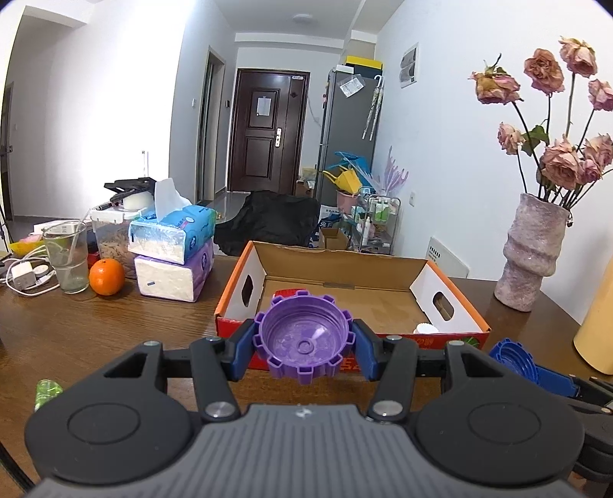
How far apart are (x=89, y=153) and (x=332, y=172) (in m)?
2.59

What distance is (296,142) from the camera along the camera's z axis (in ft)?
14.37

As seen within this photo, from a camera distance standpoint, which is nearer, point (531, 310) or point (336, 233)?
point (531, 310)

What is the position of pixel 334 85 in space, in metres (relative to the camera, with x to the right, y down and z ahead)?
(0.297, -1.740, 2.556)

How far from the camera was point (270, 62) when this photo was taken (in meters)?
3.81

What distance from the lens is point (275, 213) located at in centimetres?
172.9

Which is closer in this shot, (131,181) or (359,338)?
(359,338)

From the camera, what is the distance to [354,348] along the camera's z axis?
0.13 meters

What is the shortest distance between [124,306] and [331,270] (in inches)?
13.90

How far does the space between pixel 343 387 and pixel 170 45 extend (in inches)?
115.48

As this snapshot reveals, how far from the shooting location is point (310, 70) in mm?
3876

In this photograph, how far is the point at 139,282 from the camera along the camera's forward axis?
0.39m

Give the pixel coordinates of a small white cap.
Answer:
(425,328)

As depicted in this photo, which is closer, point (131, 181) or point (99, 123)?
point (131, 181)

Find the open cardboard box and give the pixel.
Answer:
(453, 336)

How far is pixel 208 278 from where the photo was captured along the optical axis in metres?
0.49

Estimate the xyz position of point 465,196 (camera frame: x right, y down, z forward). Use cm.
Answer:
(74.9, -27.6, 117.0)

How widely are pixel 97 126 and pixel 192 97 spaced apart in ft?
3.54

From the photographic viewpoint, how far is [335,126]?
2.74 m
